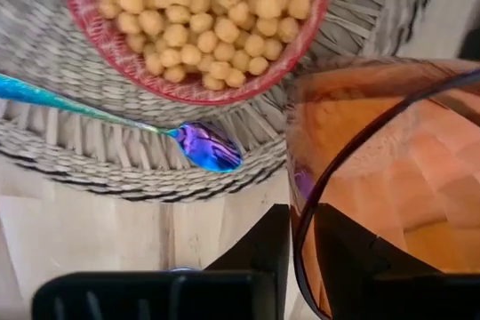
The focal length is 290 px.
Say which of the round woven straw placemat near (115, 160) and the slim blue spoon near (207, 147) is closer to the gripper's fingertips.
slim blue spoon
